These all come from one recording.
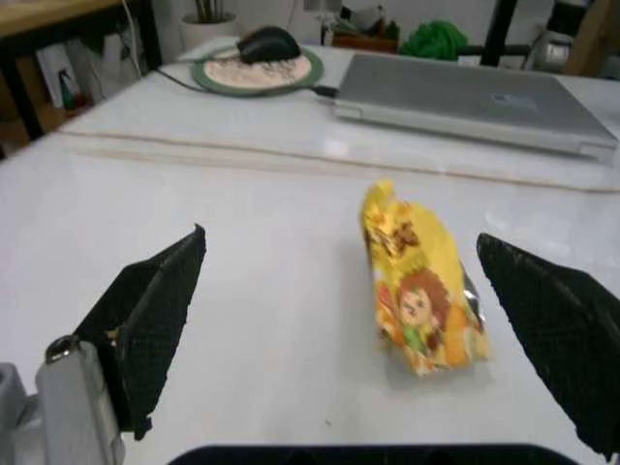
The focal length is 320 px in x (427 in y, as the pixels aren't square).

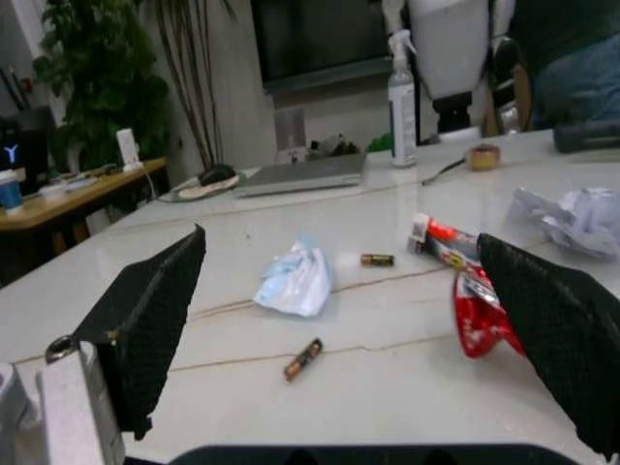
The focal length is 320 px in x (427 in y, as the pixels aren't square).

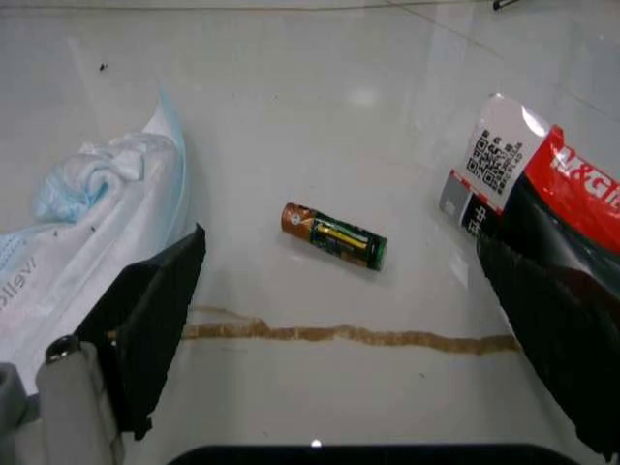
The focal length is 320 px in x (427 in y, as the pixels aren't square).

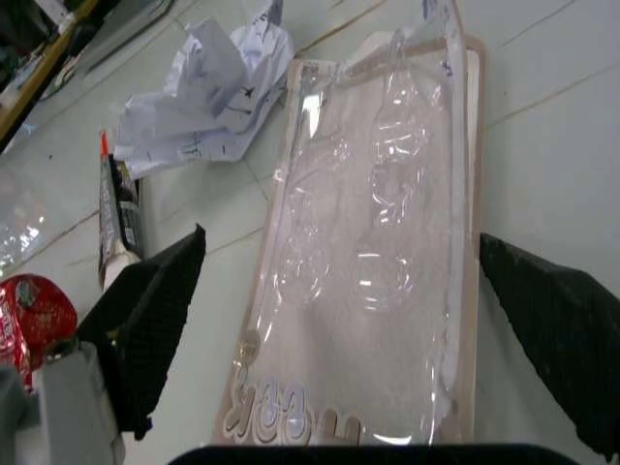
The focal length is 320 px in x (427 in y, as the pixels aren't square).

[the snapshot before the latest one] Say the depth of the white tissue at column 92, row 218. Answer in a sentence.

In camera coordinates, the white tissue at column 92, row 218 has a depth of 0.127 m.

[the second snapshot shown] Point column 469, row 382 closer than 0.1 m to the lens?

no

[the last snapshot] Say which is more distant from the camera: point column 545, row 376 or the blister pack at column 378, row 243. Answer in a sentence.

In terms of distance to the camera, between point column 545, row 376 and the blister pack at column 378, row 243 the larger belongs to the blister pack at column 378, row 243.

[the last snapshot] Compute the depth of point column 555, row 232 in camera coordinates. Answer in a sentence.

In camera coordinates, point column 555, row 232 has a depth of 0.102 m.

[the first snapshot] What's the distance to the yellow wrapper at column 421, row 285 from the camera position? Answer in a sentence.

The depth at the yellow wrapper at column 421, row 285 is 0.177 m.

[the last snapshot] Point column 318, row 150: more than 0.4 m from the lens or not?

no

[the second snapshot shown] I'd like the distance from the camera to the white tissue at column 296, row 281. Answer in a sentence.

Seen from the camera, the white tissue at column 296, row 281 lies at a depth of 0.387 m.

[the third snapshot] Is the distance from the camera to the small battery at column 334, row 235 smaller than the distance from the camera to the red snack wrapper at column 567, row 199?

no

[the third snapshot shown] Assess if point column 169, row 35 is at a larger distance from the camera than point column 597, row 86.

yes

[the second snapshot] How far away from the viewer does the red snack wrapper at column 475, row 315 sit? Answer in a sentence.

The depth at the red snack wrapper at column 475, row 315 is 0.236 m.

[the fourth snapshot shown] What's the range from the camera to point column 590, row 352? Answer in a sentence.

In camera coordinates, point column 590, row 352 has a depth of 0.071 m.

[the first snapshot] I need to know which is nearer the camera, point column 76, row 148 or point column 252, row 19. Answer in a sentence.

Point column 76, row 148 and point column 252, row 19 differ in depth, and the closer of them is point column 76, row 148.

